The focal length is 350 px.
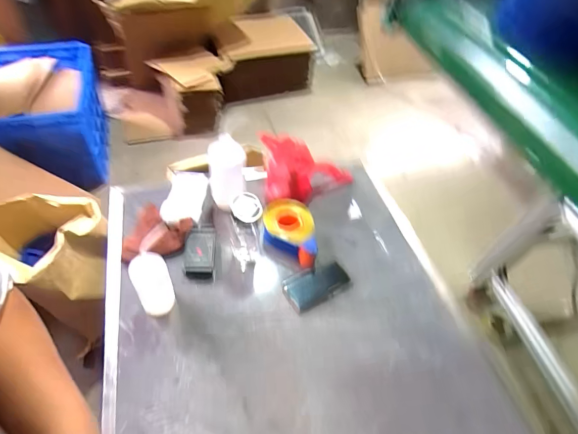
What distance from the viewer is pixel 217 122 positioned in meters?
1.771

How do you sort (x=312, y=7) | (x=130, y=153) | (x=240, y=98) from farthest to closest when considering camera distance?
(x=312, y=7) > (x=240, y=98) > (x=130, y=153)

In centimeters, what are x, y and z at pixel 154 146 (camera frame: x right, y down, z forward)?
(-66.9, -35.0, 171.1)

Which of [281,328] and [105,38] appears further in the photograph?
[105,38]

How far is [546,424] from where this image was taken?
102.5 cm

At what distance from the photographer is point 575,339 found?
1.275 m

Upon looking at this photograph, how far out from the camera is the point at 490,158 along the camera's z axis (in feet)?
7.254

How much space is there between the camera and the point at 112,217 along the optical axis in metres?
0.934

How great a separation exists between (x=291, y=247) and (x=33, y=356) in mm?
630

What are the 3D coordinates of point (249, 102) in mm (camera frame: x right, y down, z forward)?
(-228, -651, 2011)

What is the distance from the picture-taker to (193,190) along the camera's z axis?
1.009 meters

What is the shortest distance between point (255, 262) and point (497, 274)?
858 millimetres

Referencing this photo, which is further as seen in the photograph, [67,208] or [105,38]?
[105,38]

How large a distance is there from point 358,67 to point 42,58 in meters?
1.662

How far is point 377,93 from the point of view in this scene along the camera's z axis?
2282mm

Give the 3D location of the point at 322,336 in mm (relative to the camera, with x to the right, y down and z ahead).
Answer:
(69, 258, 769)

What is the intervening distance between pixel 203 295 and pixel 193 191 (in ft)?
1.115

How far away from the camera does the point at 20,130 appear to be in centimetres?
119.2

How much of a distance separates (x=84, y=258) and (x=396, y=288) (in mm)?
790

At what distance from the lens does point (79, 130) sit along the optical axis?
1264mm

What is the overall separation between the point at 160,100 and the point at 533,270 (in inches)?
71.85

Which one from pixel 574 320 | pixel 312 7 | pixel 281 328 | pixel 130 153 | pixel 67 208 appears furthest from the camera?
pixel 312 7

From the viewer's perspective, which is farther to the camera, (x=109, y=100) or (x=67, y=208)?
(x=109, y=100)
